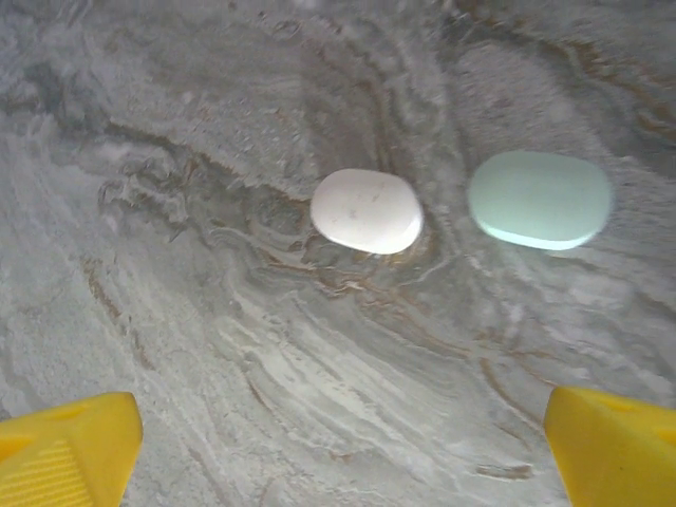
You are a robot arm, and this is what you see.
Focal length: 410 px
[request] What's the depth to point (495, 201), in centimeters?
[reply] 18.8
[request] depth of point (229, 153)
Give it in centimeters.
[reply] 29.2
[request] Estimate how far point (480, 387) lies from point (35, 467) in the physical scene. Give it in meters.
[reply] 0.178
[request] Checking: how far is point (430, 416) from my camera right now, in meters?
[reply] 0.203
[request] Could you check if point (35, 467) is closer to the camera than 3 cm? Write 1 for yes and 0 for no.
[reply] 0
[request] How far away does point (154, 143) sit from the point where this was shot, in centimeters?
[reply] 32.6
